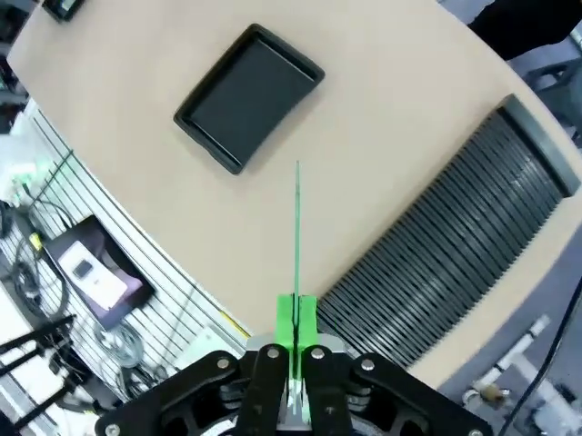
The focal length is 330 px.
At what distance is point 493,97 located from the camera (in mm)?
406

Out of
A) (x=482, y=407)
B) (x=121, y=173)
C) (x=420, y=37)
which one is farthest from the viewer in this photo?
(x=482, y=407)

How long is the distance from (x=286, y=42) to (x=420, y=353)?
20.44 inches

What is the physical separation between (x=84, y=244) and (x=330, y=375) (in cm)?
70.7

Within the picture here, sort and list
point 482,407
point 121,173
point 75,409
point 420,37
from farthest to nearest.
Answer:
point 482,407, point 75,409, point 121,173, point 420,37

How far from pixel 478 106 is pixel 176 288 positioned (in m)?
0.664

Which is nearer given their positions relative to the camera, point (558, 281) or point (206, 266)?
point (206, 266)

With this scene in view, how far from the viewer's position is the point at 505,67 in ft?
1.297

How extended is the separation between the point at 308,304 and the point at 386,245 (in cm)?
32.7

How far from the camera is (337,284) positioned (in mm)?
454

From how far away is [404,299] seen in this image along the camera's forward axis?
44.2cm

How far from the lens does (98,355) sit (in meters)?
0.739

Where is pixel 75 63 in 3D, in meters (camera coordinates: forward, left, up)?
(0.490, 0.428, 0.328)

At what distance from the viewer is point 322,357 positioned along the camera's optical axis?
0.327 feet

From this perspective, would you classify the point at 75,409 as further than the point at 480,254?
Yes

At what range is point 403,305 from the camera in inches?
17.48

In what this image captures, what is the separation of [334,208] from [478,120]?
0.861 ft

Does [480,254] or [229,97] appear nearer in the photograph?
[480,254]

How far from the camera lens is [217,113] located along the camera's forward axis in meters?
0.467

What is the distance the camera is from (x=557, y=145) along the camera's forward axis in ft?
1.286

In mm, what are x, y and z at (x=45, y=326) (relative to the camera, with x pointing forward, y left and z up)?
(617, 608, -246)

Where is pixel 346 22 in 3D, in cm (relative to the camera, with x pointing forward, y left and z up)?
(42.5, -8.6, 31.4)

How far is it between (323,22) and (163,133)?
1.014ft
